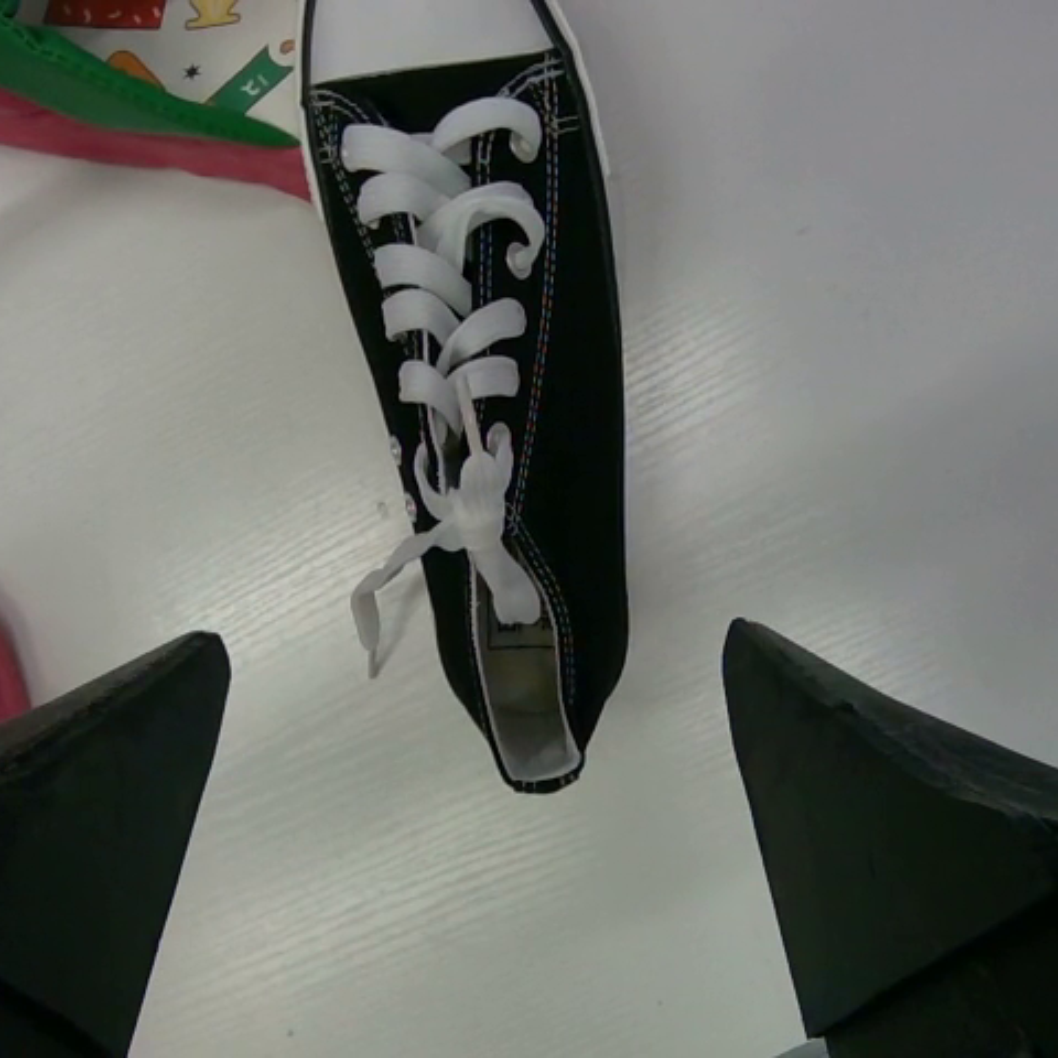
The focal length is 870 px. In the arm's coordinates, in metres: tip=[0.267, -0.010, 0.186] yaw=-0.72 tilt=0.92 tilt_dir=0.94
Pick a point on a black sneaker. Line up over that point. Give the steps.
Black sneaker: pixel (457, 166)
Where the gripper would land: (528, 616)
Gap right in the picture ≈ -0.014 m
Gap up in the picture ≈ 0.119 m
Picture right, in the arm's axes = (cos(yaw), sin(yaw)) = (cos(-0.72), sin(-0.72)) = (0.752, -0.659)
Picture up, in the arm's axes = (-sin(yaw), cos(yaw)) = (0.659, 0.752)
Move = gap right · picture right + gap up · picture up = -0.014 · (0.752, -0.659) + 0.119 · (0.659, 0.752) = (0.068, 0.099) m
New position = tip + move = (0.267, -0.010) + (0.068, 0.099) = (0.335, 0.089) m
Length of the move = √(0.068² + 0.099²) = 0.120 m
Lined up to begin with (within 0.02 m)? 0.120 ≥ 0.02, so no
